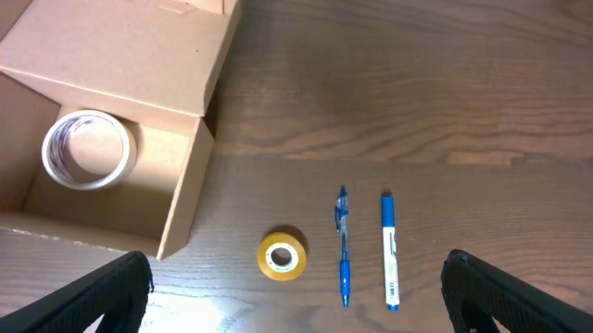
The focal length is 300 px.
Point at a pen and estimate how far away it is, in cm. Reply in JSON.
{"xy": [387, 208], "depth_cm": 37.8}
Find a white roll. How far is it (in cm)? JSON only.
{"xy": [87, 117], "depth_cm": 34.0}
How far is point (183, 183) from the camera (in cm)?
26.4
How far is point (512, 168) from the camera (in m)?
0.420
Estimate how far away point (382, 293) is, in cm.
37.6
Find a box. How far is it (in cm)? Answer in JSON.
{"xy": [118, 56], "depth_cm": 28.6}
